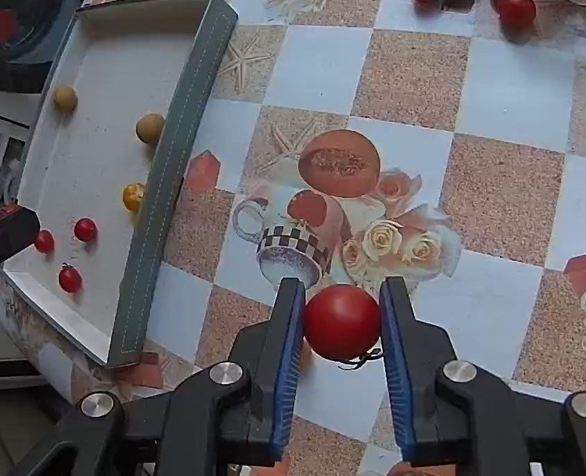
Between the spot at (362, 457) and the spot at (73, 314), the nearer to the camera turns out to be the spot at (362, 457).
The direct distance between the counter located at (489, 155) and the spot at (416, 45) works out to 8 centimeters.
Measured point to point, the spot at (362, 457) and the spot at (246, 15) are 32 centimeters apart.
